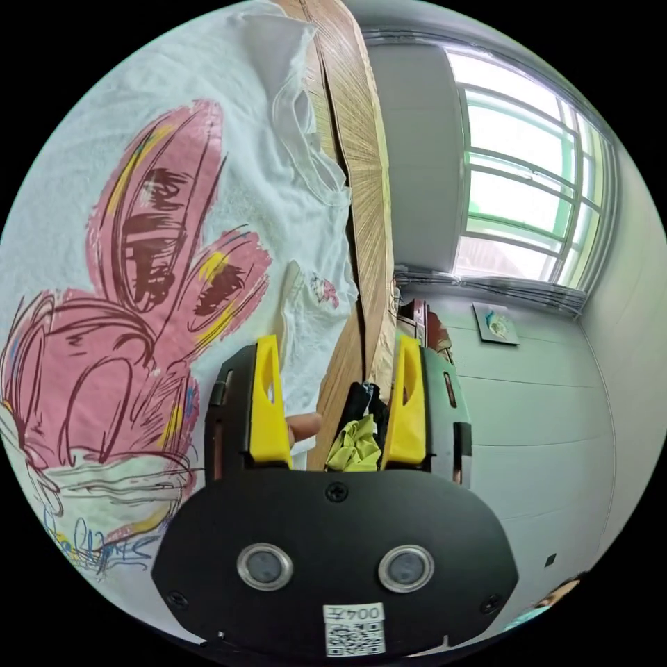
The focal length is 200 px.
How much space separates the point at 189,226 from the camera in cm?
9.3

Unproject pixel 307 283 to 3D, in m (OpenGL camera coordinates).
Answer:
(-0.035, 0.071, -0.243)

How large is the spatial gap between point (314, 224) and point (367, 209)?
436mm

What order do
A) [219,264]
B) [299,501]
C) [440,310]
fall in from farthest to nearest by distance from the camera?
[440,310] → [219,264] → [299,501]

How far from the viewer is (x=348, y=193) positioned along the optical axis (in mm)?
306

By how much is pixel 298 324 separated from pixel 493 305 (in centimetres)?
289.4

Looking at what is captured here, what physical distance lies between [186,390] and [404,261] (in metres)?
2.63

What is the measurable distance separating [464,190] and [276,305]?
7.890ft

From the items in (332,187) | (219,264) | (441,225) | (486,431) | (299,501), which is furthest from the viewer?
(441,225)

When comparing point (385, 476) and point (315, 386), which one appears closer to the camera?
point (385, 476)

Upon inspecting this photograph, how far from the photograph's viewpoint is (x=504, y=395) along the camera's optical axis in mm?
1423

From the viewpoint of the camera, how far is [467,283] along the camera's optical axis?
214.7 centimetres

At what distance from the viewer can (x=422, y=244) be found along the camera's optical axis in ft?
6.75

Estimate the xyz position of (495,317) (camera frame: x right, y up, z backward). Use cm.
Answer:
(203.3, 28.2, -197.9)

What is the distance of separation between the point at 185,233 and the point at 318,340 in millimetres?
231

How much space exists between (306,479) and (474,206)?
2.69 m

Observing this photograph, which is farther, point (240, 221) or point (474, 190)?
point (474, 190)

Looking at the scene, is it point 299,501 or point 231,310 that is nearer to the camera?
point 299,501

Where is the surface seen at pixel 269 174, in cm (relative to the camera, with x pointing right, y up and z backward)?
(-6.4, 16.2, -14.5)

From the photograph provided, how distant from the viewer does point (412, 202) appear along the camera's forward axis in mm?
1710

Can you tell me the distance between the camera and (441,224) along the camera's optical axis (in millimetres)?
1800

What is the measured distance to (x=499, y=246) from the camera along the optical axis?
1.77 m

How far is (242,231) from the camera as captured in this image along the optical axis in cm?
13.6
